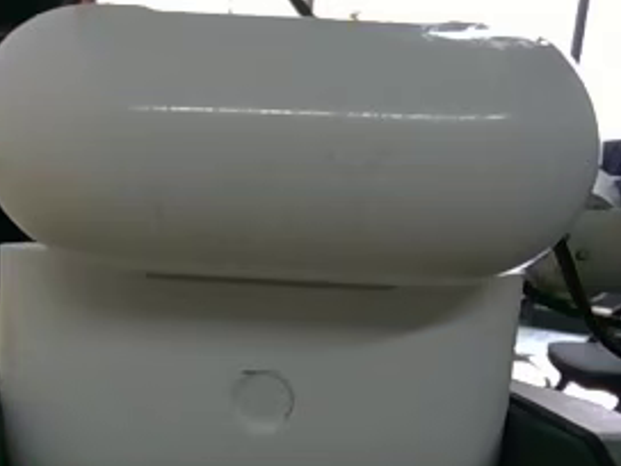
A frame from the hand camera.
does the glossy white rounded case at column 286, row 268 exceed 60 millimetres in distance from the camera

Yes.

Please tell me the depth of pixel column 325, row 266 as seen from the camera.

79 millimetres.

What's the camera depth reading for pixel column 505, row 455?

92 millimetres.

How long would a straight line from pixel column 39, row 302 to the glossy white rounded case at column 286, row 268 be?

24 millimetres.

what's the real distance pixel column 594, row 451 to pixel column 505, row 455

15 millimetres.

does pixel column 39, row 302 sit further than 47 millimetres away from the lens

Yes.

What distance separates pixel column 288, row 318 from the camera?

84 millimetres.

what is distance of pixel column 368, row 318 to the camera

85 millimetres.

